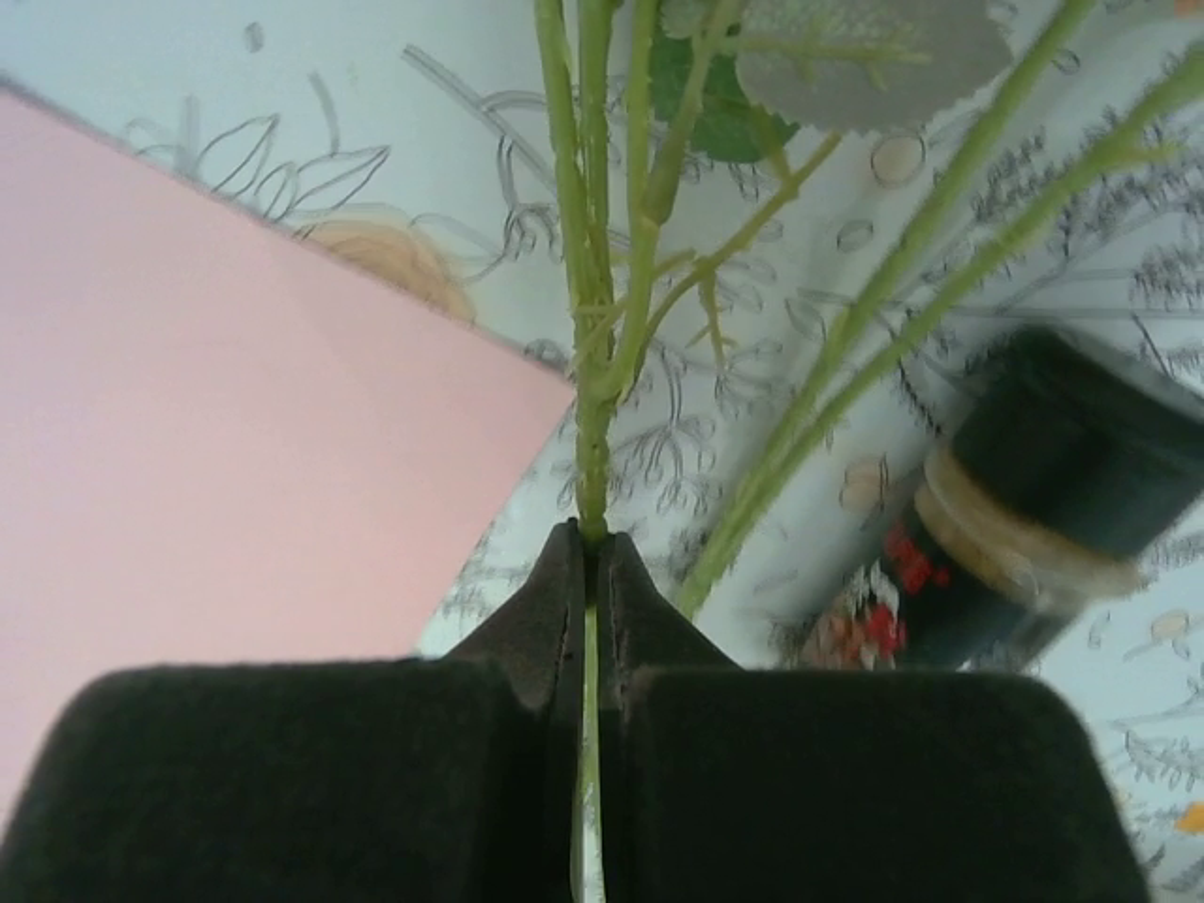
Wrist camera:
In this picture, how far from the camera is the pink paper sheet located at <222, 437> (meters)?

0.146

